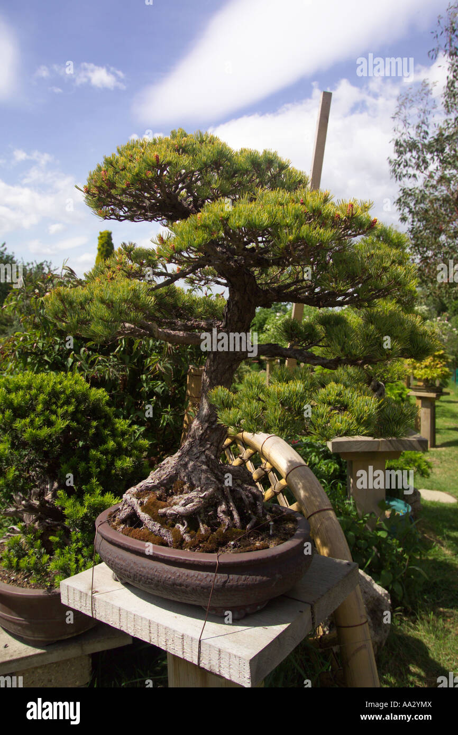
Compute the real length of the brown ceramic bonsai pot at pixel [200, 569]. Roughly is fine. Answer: Around 39 centimetres, longest side.
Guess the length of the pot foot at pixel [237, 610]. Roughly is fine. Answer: close to 12 centimetres
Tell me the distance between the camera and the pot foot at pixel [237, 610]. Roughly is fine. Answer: The pot foot at pixel [237, 610] sits about 104 centimetres away.
